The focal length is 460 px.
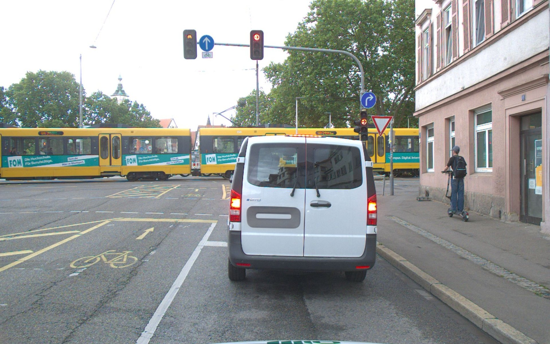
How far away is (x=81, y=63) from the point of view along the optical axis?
45.6 metres

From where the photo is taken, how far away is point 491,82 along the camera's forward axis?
1229 centimetres

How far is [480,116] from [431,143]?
195 inches

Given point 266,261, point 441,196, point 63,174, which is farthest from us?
point 63,174

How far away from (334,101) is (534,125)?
31128 mm

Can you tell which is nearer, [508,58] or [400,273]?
[400,273]

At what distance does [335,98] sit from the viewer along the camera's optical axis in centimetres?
4270

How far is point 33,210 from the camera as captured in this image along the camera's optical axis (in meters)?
13.9

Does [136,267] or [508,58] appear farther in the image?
[508,58]

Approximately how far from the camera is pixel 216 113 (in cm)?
3313

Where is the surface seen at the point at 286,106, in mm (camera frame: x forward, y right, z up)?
(48501, 698, 6221)

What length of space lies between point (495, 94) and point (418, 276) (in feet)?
25.5

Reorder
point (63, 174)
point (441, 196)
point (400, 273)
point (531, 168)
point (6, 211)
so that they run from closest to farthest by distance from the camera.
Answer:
point (400, 273)
point (531, 168)
point (6, 211)
point (441, 196)
point (63, 174)

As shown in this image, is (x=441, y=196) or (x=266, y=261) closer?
(x=266, y=261)

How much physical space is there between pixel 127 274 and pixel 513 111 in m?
9.61

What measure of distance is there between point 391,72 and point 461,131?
29.6 meters

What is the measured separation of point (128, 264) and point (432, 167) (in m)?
14.6

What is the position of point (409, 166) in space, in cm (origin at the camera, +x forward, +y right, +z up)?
(3352, 943, 15)

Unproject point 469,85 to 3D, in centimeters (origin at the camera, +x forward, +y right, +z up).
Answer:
(1407, 579, 243)

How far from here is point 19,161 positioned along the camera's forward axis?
29509mm

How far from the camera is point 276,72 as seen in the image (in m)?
45.9

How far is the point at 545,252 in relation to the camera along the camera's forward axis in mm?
8050

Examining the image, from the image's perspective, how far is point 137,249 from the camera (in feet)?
26.6
